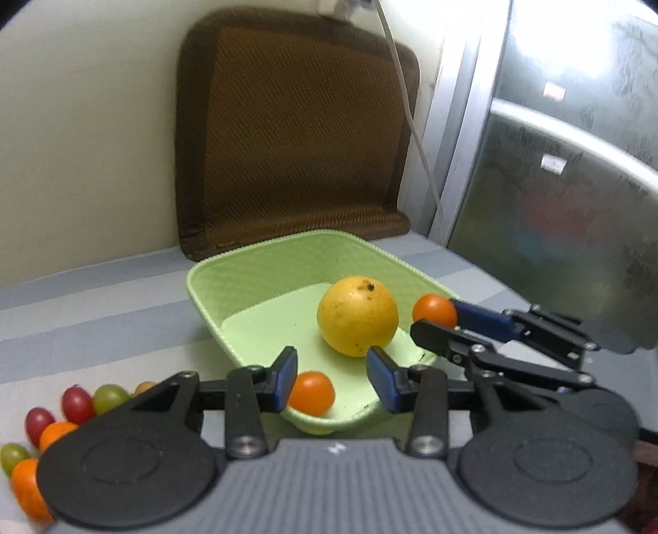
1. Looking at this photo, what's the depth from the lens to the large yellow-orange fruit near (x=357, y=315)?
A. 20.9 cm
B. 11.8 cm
A.
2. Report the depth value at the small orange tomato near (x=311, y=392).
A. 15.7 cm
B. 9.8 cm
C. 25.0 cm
A.
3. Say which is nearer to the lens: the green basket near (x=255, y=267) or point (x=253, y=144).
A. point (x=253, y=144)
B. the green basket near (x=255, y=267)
B.
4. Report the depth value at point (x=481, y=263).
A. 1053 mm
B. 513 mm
B.
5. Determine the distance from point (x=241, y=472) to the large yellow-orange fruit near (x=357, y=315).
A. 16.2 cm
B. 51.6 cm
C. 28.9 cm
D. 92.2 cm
A.
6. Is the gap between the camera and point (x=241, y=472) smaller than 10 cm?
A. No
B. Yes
B.
